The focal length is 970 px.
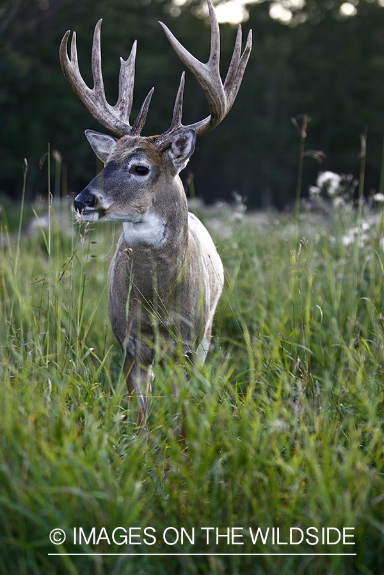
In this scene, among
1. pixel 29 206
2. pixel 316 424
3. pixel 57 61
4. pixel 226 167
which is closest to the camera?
pixel 316 424

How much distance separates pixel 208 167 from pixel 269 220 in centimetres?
6034

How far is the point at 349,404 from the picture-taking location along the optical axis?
516 cm

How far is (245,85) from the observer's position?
2549 inches

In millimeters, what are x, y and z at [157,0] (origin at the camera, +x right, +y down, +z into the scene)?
(-2202, -18119, 61437)

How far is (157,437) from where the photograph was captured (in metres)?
4.34

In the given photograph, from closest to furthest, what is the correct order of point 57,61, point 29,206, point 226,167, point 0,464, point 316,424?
point 0,464
point 316,424
point 29,206
point 57,61
point 226,167

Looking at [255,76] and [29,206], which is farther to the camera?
[255,76]

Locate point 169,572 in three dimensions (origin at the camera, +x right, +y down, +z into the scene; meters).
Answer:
(-0.07, 0.96, 3.29)

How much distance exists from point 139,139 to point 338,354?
2338 millimetres

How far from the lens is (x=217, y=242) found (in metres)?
12.1

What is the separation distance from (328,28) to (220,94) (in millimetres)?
68036

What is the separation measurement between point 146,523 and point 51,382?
56.2 inches

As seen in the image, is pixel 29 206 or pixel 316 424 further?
pixel 29 206

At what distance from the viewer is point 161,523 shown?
3.49 m

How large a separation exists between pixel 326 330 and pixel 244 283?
7.61 ft

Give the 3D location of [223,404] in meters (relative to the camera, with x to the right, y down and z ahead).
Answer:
(0.14, 0.54, 4.45)

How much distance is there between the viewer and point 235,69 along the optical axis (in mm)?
6965

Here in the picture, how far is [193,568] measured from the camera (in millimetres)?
3121

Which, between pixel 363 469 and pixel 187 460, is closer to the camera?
pixel 363 469

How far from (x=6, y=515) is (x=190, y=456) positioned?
0.99 m

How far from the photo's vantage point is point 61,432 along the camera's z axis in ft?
11.5

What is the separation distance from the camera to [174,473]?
11.8 ft
